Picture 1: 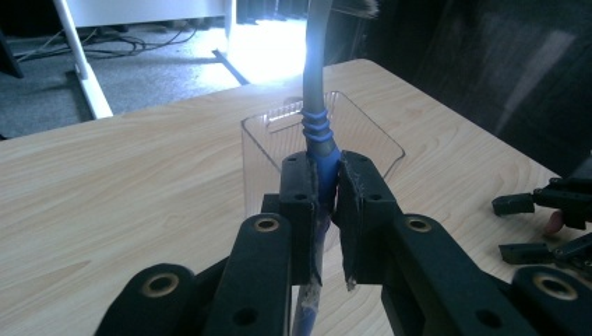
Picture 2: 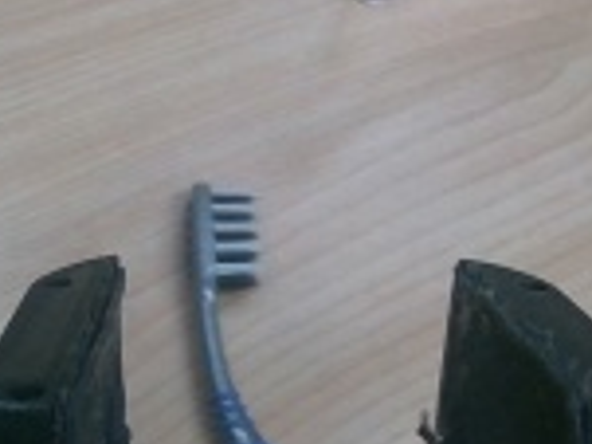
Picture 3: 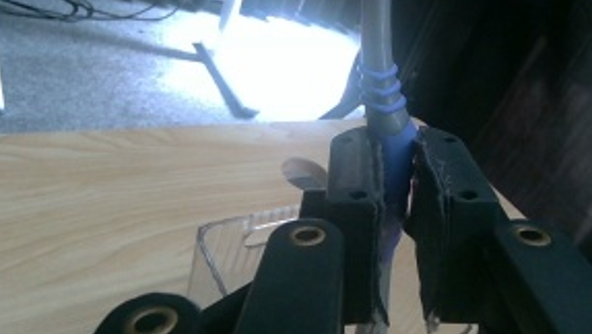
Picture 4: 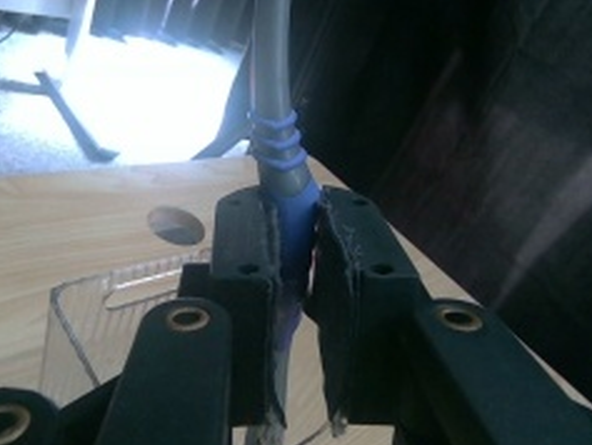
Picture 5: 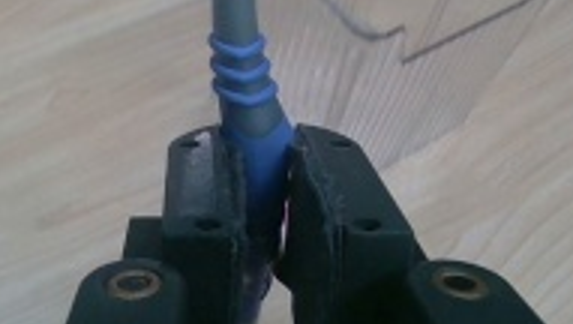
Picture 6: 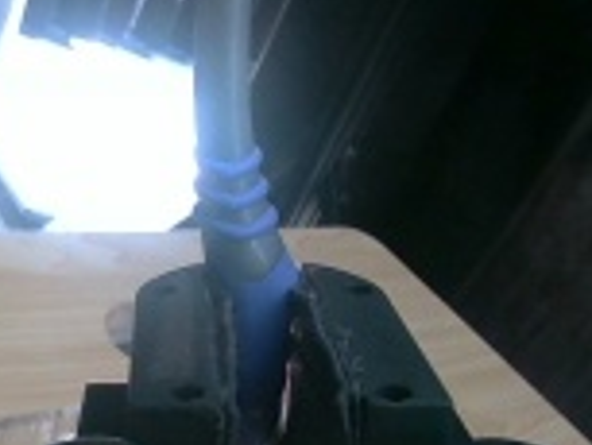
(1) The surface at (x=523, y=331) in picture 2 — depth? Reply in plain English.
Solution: Looking through the camera, the surface at (x=523, y=331) in picture 2 is about 9.0 centimeters away.
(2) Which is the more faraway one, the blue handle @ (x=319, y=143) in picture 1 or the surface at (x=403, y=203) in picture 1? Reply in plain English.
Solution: Comparing the blue handle @ (x=319, y=143) in picture 1 with the surface at (x=403, y=203) in picture 1, the object at greater depth is the surface at (x=403, y=203) in picture 1.
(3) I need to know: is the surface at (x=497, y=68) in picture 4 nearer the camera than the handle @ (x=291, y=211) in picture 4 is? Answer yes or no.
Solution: no
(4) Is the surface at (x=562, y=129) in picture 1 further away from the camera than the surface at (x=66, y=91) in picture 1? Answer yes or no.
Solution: no
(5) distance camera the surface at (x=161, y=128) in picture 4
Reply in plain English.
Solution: In camera coordinates, the surface at (x=161, y=128) in picture 4 has a depth of 178.8 centimeters.
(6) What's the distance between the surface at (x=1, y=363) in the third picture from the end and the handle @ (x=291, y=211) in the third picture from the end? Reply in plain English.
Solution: The estimated distance from the handle @ (x=291, y=211) in the third picture from the end to the surface at (x=1, y=363) in the third picture from the end is 25.2 centimeters.
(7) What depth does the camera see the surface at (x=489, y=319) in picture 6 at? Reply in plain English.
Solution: The distance between the lens and the surface at (x=489, y=319) in picture 6 is 151.4 centimeters.
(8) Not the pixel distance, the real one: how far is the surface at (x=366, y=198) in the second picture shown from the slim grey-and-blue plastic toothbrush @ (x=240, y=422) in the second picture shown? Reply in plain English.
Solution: Straight-line distance, the surface at (x=366, y=198) in the second picture shown to the slim grey-and-blue plastic toothbrush @ (x=240, y=422) in the second picture shown: 7.5 centimeters.
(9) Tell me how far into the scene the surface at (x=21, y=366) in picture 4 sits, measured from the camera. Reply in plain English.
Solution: From where the picture was taken, the surface at (x=21, y=366) in picture 4 is about 28.3 centimeters away.
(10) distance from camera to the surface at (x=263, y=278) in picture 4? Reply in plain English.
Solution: Seen from the camera, the surface at (x=263, y=278) in picture 4 lies at a depth of 7.8 centimeters.
